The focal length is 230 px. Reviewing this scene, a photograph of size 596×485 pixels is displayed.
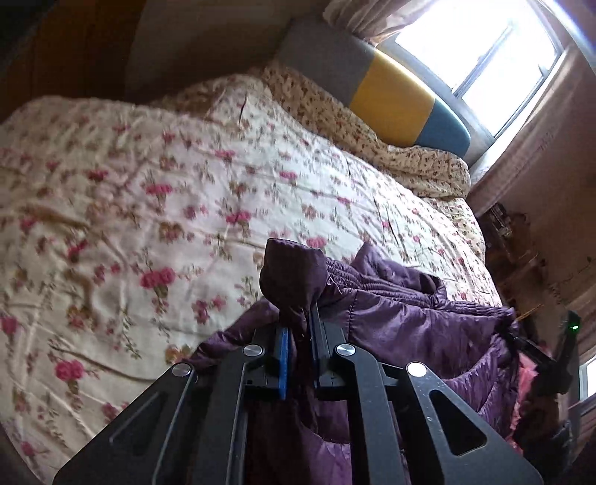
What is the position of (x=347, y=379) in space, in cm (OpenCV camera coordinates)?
(1.7, 4.4, 6.8)

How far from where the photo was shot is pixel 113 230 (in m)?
0.168

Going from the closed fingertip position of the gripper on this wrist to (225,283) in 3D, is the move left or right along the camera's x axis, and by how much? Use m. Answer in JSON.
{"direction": "left", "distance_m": 0.065}

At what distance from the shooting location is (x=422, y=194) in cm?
99.7

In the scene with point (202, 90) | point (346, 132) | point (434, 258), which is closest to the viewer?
point (434, 258)

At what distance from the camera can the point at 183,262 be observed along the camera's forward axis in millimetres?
189

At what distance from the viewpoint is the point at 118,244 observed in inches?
6.47

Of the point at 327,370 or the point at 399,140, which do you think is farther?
the point at 399,140

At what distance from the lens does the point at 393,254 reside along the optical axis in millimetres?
362

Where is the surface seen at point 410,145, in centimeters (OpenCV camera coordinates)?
(53.7, -49.4, 92.1)

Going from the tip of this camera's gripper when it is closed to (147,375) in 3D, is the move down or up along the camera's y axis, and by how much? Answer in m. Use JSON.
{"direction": "down", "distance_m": 0.058}

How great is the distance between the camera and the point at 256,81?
0.613 m

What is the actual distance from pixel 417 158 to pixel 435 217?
0.382 m

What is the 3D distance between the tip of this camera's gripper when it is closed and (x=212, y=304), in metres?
0.090

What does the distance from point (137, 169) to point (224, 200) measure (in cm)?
12.1

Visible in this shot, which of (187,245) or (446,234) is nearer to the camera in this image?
(187,245)

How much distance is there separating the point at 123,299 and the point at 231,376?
0.146 m

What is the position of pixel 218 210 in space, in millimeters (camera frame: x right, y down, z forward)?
(-89, -43, 244)

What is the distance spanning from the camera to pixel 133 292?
5.97 inches

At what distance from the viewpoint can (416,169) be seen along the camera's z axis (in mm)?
978

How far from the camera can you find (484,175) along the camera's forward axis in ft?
3.496

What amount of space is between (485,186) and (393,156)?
2.928 ft

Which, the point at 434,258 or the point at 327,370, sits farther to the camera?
the point at 434,258

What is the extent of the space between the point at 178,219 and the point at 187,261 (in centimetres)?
5.0

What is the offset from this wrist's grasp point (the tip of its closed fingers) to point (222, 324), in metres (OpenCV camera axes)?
(-0.062, 0.027, 0.046)

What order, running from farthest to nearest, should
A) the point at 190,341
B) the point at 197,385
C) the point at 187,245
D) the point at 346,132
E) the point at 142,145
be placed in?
1. the point at 346,132
2. the point at 142,145
3. the point at 187,245
4. the point at 190,341
5. the point at 197,385

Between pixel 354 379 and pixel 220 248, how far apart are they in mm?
185
